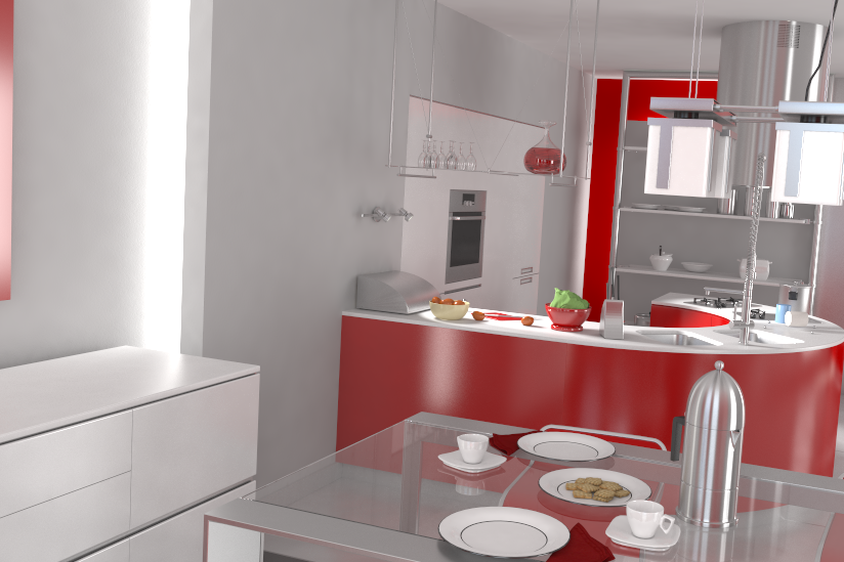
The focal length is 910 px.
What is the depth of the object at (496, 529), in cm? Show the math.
Edges: (439, 531), (569, 531)
True size ~ 21.2 cm
Size in pixels = 569 - 439 = 130 px
Distance = focal length * true size / size in pixels = 910 * 21.2 / 130 = 148.4 cm
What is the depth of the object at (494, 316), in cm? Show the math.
Edges: (472, 316), (522, 317)
True size ~ 26.2 cm
Size in pixels = sqrt((522 - 472)**2 + (317 - 316)**2) = 50 px
Distance = focal length * true size / size in pixels = 910 * 26.2 / 50 = 476.8 cm
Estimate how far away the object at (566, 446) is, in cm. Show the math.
Edges: (517, 444), (614, 449)
True size ~ 21.3 cm
Size in pixels = sqrt((614 - 517)**2 + (449 - 444)**2) = 97 px
Distance = focal length * true size / size in pixels = 910 * 21.3 / 97 = 199.8 cm
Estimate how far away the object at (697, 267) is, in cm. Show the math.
Edges: (681, 264), (712, 267)
True size ~ 26.5 cm
Size in pixels = sqrt((712 - 681)**2 + (267 - 264)**2) = 31 px
Distance = focal length * true size / size in pixels = 910 * 26.5 / 31 = 777.9 cm
